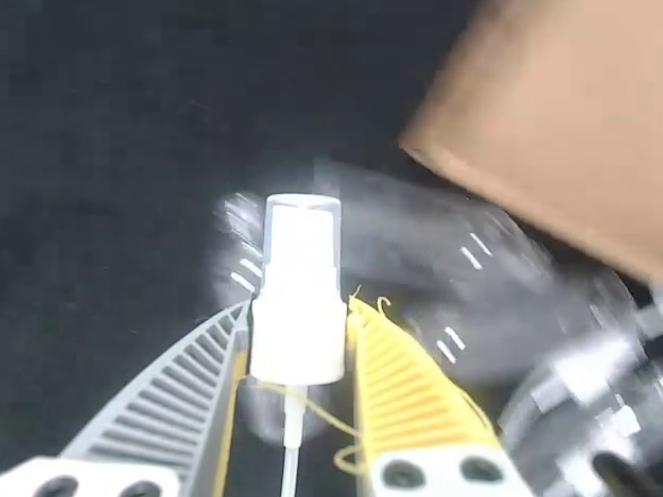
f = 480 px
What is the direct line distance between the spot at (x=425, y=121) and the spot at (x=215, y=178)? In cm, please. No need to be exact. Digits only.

10

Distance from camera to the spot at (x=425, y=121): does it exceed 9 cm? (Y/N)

Y.

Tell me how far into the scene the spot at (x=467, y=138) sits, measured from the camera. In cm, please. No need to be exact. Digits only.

22

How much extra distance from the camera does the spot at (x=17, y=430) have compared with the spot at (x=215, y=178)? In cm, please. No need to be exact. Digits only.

3

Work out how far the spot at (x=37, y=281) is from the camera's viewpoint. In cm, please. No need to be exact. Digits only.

23

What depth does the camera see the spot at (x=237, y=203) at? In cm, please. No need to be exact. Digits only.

23

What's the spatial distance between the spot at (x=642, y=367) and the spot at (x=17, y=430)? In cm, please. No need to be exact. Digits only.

33

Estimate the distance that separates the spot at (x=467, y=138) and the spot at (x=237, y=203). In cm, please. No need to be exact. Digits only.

11

